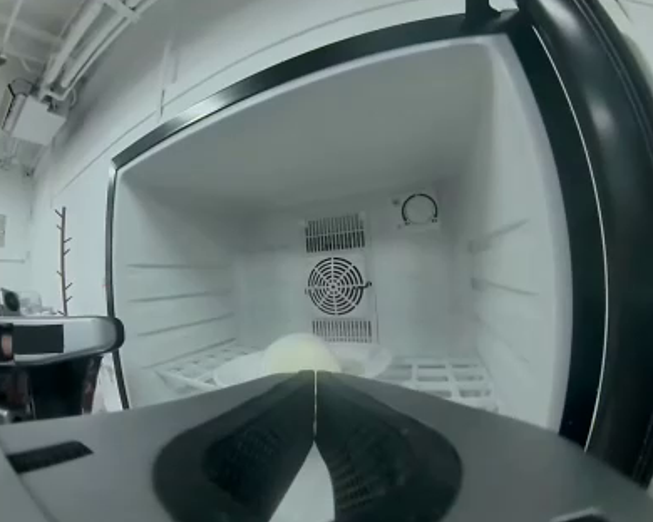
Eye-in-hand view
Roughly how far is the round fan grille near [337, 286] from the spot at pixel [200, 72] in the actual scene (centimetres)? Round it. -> ~149cm
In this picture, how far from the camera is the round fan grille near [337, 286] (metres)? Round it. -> ~0.34m
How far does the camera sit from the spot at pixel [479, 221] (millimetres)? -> ~213mm
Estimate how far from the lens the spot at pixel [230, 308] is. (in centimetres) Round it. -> ~39cm
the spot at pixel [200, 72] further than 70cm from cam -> yep
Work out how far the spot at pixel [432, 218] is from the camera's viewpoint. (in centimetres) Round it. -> ~31cm
